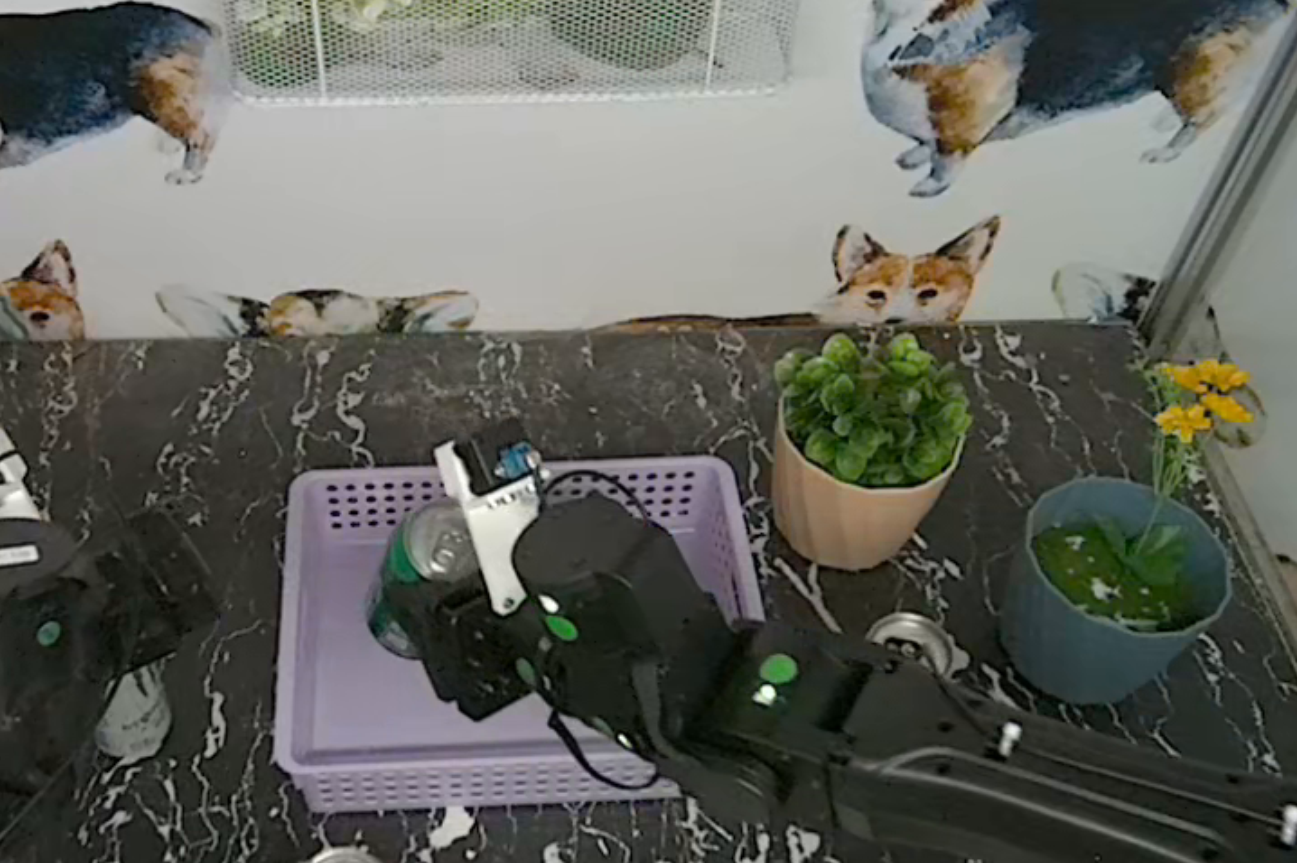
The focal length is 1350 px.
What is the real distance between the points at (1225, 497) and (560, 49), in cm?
71.3
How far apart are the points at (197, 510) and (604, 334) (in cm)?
40.9
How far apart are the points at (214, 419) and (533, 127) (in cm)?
37.4
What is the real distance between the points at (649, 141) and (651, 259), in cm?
13.3
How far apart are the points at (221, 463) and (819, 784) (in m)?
0.72
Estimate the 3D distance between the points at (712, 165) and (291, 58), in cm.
40.9
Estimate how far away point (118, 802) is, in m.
0.95
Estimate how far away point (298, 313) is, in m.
1.26
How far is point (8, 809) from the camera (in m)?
0.52
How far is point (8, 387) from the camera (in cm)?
121.6
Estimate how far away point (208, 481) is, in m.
1.14
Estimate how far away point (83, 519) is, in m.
1.12
